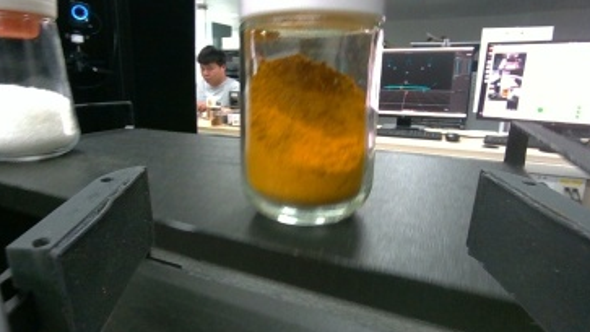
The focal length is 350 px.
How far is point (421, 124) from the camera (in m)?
1.718
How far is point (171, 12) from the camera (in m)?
1.520
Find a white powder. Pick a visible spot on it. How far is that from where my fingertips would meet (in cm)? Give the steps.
Where the fingertips would meet: at (303, 176), depth ≈ 11.2 cm
White powder: at (23, 121), depth ≈ 24.1 cm
Forward = object depth - fingertip depth = 24.1 - 11.2 = 12.9 cm
Right of the fingertips ≈ -18.2 cm
Down from the fingertips ≈ -3.1 cm
Distance = √(forward² + right² + down²) = √(12.9² + (-18.2)² + (-3.1)²) = 22.5 cm
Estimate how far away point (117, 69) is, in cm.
143.2
